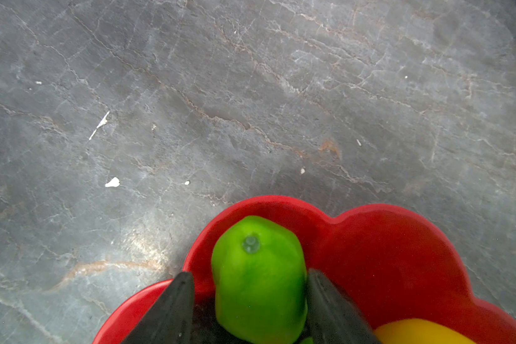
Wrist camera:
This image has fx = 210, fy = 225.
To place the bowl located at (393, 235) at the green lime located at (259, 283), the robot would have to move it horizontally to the left in the image.
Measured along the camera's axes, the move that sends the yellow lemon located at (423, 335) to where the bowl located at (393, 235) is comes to 6 millimeters left, 45 millimeters up and 15 millimeters forward.
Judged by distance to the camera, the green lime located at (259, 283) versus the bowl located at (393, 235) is closer.
